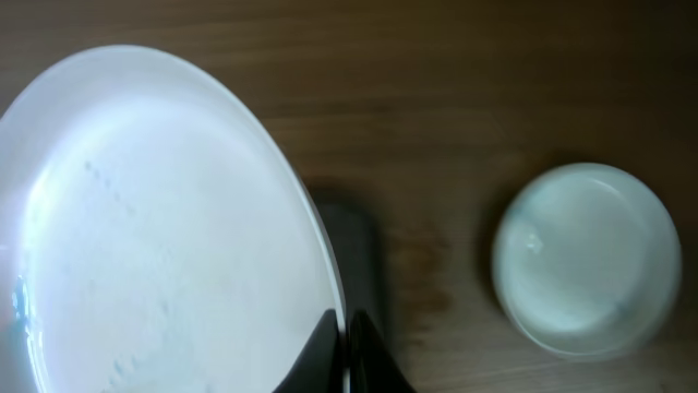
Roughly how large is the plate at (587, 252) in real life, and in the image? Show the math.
Real size ~ 19.3 cm
Edge pixels: (586, 164), (586, 358)
Size in pixels = 358 - 164 = 194 px
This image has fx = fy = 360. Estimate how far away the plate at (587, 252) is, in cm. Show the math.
Depth = focal length * real size / size in pixels = 360 * 19.3 / 194 = 35.8 cm
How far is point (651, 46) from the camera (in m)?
0.367
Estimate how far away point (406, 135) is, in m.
0.345
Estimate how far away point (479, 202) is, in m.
0.351
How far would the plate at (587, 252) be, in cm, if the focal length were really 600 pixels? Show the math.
Depth = focal length * real size / size in pixels = 600 * 19.3 / 194 = 59.7 cm
